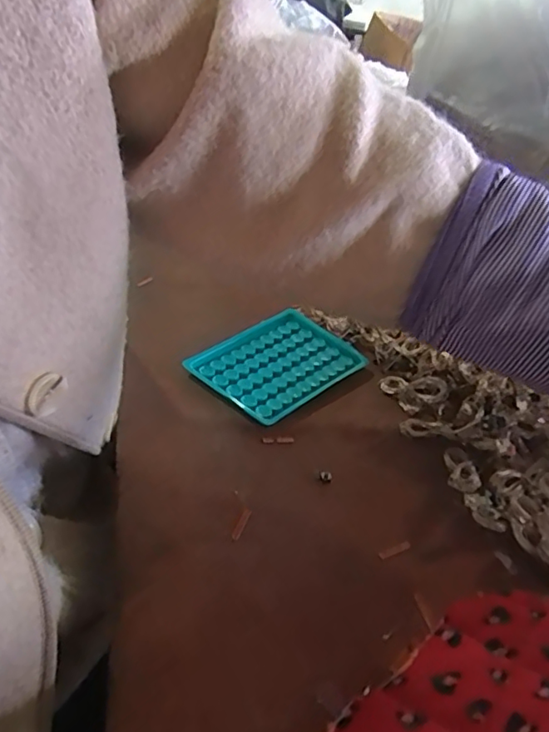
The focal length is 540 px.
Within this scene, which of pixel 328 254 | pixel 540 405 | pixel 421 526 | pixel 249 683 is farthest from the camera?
pixel 540 405

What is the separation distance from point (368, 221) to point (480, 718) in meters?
0.23

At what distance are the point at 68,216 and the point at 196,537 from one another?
182mm

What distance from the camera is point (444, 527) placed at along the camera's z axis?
334mm

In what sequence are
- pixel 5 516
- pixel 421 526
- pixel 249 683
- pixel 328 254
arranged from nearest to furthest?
pixel 5 516 → pixel 249 683 → pixel 328 254 → pixel 421 526

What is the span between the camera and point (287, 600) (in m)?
0.28

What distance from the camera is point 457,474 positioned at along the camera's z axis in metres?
0.36

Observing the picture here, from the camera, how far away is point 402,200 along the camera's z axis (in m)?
0.26

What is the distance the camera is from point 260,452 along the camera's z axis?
1.217ft

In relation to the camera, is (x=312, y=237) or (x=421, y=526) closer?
(x=312, y=237)

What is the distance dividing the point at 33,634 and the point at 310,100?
0.26m

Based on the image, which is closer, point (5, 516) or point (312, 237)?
point (5, 516)

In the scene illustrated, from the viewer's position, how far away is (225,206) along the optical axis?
27.6 centimetres

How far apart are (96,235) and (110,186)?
0.02 metres

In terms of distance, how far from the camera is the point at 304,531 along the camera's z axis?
1.042ft

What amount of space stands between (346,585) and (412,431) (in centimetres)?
15.1

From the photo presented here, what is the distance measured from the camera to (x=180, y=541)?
0.990 feet

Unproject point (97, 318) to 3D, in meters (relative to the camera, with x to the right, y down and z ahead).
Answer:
(-0.092, -0.025, 0.281)

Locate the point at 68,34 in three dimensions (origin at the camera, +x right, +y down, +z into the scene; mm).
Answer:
(-79, -127, 207)

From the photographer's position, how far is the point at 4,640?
20.5 cm

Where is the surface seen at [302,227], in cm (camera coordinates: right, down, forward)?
(1.4, -6.9, 26.9)

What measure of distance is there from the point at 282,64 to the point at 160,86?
0.06 m

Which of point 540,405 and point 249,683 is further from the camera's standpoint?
point 540,405
